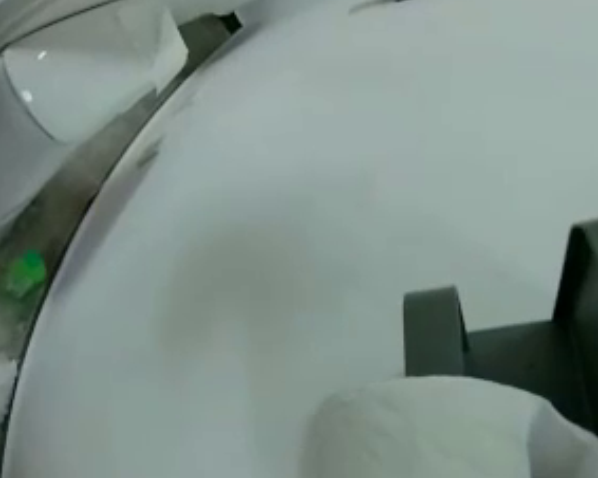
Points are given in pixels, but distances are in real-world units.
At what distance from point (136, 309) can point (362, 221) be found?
0.265 metres

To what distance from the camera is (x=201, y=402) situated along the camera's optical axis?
0.249 metres

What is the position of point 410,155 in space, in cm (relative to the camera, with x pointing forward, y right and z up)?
(30.2, 10.1, 8.4)

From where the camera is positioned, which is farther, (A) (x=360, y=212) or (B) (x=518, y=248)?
(A) (x=360, y=212)

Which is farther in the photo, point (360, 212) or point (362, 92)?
point (362, 92)

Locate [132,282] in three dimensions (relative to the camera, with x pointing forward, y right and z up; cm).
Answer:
(39.9, -20.3, -4.2)

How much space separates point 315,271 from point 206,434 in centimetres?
15.8

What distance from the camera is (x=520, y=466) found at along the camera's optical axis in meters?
0.051

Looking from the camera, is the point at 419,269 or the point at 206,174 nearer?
the point at 419,269

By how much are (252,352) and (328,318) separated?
6.8 cm

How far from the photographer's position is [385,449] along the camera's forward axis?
6.3cm

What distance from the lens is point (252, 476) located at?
19.2cm

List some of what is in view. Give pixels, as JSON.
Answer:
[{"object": "holder", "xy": [594, 366]}]

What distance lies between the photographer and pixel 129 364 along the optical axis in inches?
12.53

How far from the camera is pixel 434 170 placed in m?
0.277

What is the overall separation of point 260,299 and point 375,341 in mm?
110

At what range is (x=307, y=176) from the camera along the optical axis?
0.346 metres

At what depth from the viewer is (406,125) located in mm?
335
